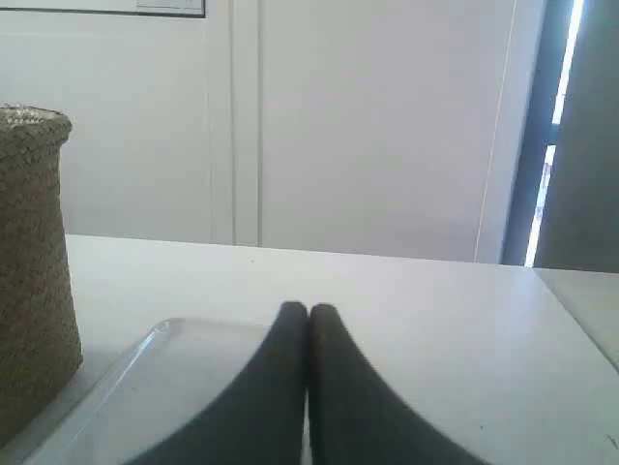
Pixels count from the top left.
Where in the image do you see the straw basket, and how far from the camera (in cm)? (34, 270), 37 cm
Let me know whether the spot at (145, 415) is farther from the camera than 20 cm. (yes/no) yes
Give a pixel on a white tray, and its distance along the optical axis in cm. (145, 387), 45 cm
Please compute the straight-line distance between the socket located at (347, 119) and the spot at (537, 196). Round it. There isn't a socket in this view.
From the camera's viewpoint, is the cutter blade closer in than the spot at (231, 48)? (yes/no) I can't tell, because I don't see any cutter blade.
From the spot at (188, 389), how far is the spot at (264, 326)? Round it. ~13 cm
